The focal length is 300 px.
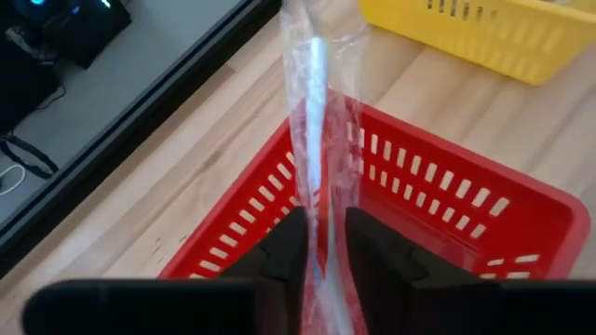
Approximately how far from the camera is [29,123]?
1.753 m

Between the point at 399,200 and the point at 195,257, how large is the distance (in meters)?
0.103

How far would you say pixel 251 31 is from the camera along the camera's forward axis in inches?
10.09

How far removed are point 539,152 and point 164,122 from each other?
25.5 cm

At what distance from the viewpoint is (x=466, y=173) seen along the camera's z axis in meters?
0.114

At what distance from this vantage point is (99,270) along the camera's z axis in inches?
7.95

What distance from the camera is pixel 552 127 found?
161 mm

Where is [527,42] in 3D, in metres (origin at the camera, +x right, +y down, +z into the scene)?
(0.114, -0.064, 0.149)

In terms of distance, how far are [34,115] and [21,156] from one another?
0.370 meters

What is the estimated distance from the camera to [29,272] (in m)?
0.217

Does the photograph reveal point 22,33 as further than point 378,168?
Yes

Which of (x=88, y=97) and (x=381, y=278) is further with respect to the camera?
(x=88, y=97)

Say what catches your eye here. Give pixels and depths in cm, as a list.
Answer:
- red slotted plastic basket (447,201): 13.2 cm

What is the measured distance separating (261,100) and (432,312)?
200 mm

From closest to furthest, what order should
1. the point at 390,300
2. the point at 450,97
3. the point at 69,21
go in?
the point at 390,300, the point at 450,97, the point at 69,21

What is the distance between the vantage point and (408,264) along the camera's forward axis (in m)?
0.064

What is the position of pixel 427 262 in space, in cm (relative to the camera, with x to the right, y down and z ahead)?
(2.7, 2.0, 6.4)

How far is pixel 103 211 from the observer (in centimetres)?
22.2
